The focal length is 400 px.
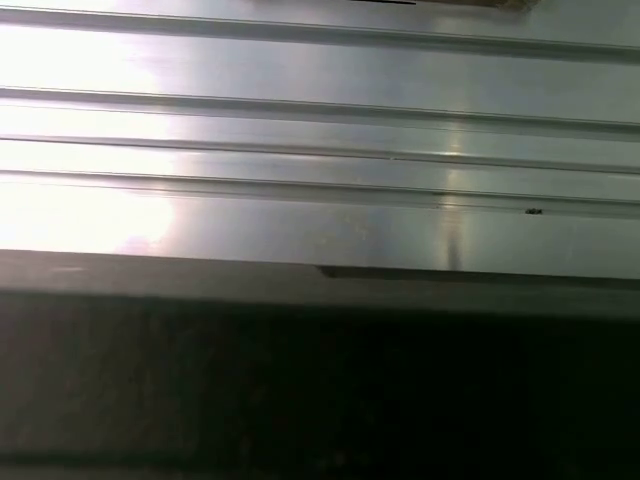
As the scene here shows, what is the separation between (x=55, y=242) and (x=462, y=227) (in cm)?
20.5

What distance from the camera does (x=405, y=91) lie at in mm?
198

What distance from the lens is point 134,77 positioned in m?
0.194

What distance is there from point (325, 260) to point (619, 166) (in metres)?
0.159

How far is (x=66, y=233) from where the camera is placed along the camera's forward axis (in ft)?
0.644

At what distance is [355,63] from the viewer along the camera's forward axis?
197mm

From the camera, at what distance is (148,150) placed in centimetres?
19.7

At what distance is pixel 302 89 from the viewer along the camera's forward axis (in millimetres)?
196

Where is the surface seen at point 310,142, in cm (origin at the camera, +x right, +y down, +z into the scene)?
(-0.4, -5.1, 19.8)

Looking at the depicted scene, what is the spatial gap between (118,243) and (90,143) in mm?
51

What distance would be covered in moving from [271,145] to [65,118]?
10.3 cm

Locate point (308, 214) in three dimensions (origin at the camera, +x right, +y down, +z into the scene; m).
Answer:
(-0.005, -0.015, 0.200)

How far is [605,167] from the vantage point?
20.3 cm

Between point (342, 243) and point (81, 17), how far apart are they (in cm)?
17.1

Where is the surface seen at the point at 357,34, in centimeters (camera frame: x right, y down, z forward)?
(2.0, -10.5, 19.7)

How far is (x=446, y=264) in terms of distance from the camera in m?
0.202

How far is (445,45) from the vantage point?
0.652ft

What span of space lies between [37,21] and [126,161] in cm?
8.0
